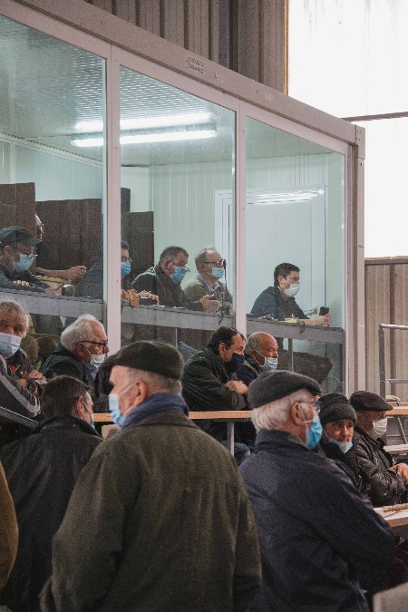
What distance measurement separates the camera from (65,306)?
1165cm

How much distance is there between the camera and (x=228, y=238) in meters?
15.0

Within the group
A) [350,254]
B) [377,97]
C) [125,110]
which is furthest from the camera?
[377,97]

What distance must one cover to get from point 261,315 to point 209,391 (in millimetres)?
3293

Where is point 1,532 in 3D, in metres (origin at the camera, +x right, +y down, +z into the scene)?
(-0.55, 0.62, 4.67)

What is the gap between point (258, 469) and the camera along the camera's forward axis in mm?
5880

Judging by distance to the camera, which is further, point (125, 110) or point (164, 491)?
point (125, 110)

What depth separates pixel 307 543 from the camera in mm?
5657

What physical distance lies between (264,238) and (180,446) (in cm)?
1174

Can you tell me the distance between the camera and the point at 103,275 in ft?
40.0

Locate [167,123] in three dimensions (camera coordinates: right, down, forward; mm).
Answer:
(-293, -1455, 13714)

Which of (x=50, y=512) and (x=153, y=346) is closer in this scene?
(x=153, y=346)

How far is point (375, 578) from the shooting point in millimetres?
5807

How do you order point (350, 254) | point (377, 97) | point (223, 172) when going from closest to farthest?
point (223, 172) < point (350, 254) < point (377, 97)

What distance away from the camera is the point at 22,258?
11182 millimetres

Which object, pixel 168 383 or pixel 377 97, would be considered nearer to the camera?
pixel 168 383

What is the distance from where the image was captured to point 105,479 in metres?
4.09

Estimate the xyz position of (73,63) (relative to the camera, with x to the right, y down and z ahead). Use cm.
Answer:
(-90, -168, 1186)

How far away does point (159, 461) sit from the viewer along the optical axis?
424 centimetres

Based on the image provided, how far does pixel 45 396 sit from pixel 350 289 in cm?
1137

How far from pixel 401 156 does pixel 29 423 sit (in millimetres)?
18849

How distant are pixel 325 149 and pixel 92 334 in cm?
716

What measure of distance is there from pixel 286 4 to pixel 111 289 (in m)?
14.5
